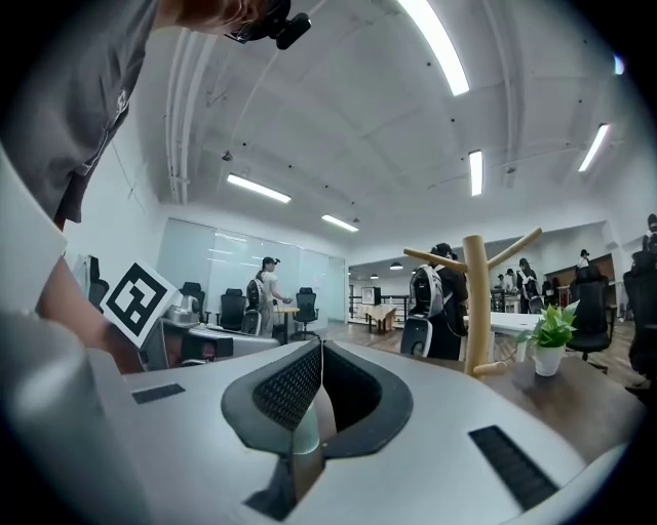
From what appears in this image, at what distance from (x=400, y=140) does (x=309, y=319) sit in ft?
13.530

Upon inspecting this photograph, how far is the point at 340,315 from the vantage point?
5185mm

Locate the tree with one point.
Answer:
(474, 301)

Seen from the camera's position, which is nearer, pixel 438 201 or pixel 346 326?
pixel 438 201

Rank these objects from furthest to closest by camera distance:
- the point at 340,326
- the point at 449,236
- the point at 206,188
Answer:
the point at 340,326 > the point at 449,236 > the point at 206,188

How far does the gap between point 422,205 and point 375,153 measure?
7.449 feet

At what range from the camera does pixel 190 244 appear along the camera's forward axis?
255.4 cm

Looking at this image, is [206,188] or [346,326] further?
[346,326]

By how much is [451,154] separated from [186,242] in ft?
18.446

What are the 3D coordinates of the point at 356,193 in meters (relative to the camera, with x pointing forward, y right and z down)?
(3.924, 0.849, -1.877)

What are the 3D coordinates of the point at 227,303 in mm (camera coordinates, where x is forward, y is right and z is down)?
(2765, -1957, 804)

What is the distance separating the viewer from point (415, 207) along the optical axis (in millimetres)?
4076

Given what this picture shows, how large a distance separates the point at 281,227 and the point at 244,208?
1.073m

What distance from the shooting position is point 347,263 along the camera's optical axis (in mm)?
5657

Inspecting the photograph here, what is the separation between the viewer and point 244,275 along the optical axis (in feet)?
10.759

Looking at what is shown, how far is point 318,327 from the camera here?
4.407 meters

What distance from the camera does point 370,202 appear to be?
4.262 meters

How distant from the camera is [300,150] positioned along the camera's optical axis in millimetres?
2646
